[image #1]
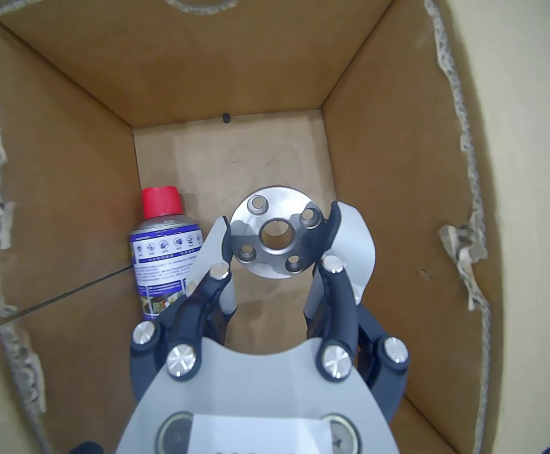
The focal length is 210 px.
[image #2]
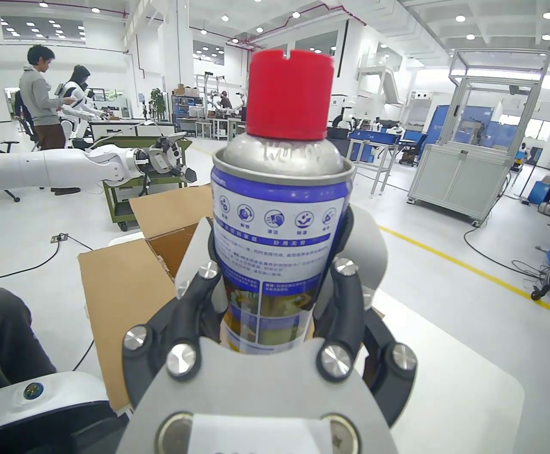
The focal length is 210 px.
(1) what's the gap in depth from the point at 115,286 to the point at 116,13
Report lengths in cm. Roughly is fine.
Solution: approximately 443 centimetres
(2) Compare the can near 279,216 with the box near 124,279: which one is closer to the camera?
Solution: the can
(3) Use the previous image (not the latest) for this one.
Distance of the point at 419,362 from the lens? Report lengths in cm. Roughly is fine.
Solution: approximately 15 centimetres
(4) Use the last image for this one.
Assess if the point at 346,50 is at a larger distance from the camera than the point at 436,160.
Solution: yes
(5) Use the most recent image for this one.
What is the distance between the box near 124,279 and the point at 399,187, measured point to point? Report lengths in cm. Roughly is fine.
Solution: approximately 431 centimetres
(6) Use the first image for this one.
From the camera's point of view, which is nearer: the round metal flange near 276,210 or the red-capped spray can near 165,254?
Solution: the round metal flange
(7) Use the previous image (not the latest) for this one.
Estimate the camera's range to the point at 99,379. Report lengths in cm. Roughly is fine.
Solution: approximately 12 centimetres
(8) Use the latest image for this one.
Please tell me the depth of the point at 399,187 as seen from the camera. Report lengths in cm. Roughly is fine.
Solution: approximately 367 centimetres
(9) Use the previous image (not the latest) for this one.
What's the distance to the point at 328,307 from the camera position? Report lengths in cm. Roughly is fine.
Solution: approximately 8 centimetres
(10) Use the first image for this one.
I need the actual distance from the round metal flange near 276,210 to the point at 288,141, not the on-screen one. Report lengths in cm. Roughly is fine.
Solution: approximately 15 centimetres
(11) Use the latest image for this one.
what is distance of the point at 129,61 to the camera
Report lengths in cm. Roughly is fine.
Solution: approximately 550 centimetres
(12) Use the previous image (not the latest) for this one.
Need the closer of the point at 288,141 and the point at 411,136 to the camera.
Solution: the point at 411,136
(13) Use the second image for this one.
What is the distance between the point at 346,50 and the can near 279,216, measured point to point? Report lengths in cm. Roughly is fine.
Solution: approximately 695 centimetres
